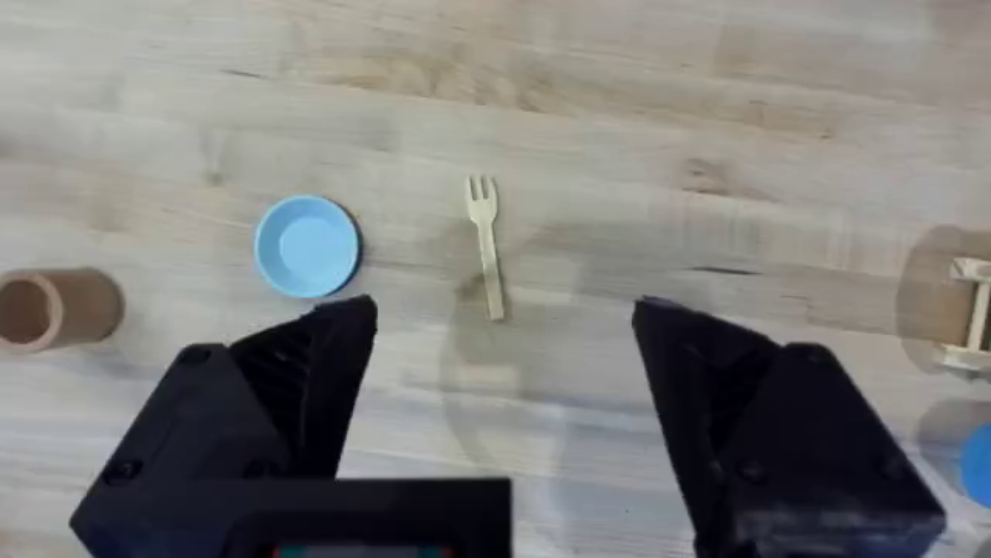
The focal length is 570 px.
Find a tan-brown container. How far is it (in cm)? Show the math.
Position in the image: (59, 303)
Opposite edges: (60, 270), (62, 346)
Span in the image = sqrt((62 - 60)^2 + (346 - 270)^2) = 76 px
Real span ≈ 5.4 cm
Depth = focal length * real span / span in the image = 570 * 5.4 / 76 = 40.5 cm
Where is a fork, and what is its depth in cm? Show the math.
Position in the image: (480, 186)
Opposite edges: (481, 176), (488, 311)
Span in the image = sqrt((488 - 481)^2 + (311 - 176)^2) = 135 px
Real span ≈ 10.5 cm
Depth = focal length * real span / span in the image = 570 * 10.5 / 135 = 44.3 cm
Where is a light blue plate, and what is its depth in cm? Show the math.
Position in the image: (307, 242)
Opposite edges: (254, 246), (360, 246)
Span in the image = 360 - 254 = 106 px
Real span ≈ 8.0 cm
Depth = focal length * real span / span in the image = 570 * 8.0 / 106 = 43.0 cm
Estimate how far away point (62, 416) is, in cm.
44.3
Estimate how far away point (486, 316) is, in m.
0.444
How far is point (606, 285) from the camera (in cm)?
44.4
